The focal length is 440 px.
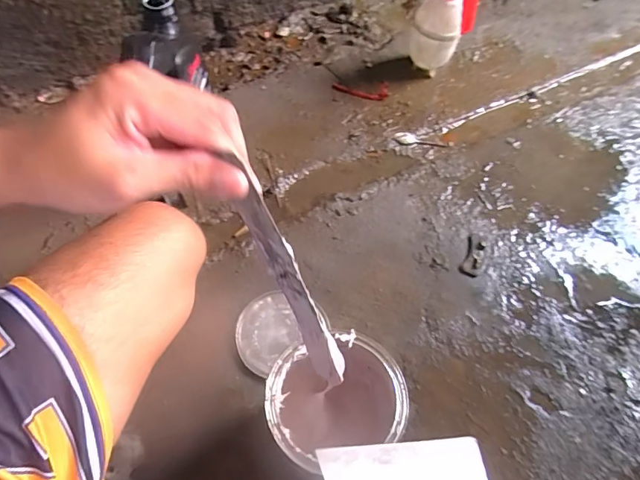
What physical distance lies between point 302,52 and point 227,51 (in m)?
0.19

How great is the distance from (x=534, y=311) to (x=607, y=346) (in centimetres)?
12.5

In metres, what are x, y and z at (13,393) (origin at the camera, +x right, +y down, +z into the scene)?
(-0.266, 0.133, 0.382)

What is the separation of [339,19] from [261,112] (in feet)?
1.34

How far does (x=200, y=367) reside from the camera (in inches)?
27.69

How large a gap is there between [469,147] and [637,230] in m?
0.36

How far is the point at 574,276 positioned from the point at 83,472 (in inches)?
32.31

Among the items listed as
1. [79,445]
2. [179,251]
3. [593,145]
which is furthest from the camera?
[593,145]

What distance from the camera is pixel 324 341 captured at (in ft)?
1.28

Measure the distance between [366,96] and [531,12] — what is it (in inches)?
21.43

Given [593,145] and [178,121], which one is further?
[593,145]

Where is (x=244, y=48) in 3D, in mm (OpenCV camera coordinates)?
(-192, -490, 1128)

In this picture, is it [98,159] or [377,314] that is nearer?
[98,159]

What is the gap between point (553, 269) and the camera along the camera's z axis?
32.65 inches

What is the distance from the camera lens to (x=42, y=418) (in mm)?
392

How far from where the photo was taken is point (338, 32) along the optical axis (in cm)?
115.0

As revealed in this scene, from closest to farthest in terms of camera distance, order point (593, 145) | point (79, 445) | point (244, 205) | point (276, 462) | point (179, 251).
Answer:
point (244, 205) → point (79, 445) → point (179, 251) → point (276, 462) → point (593, 145)

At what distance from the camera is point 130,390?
45.7 cm

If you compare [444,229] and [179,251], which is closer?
[179,251]

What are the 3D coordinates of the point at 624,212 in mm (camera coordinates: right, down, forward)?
(610, -54, 885)

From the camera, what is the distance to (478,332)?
2.503ft

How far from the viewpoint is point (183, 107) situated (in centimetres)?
23.8

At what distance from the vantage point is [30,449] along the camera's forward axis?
38.3 centimetres
